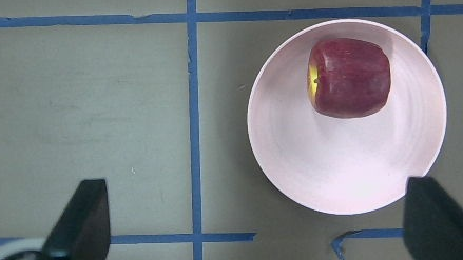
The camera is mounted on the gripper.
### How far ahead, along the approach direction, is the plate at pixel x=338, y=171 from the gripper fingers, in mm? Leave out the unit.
336

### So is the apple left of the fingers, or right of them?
right

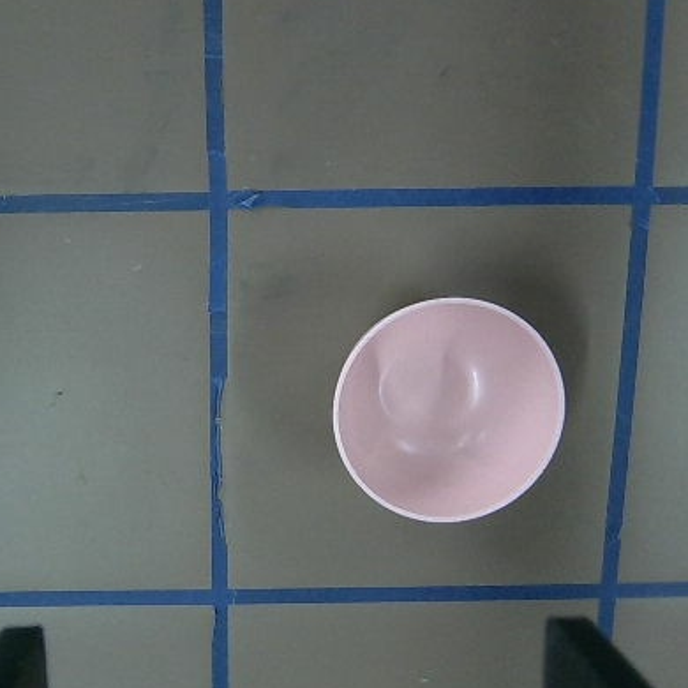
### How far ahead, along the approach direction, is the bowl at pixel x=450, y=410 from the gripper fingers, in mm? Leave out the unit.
311

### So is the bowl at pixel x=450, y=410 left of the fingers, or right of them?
right

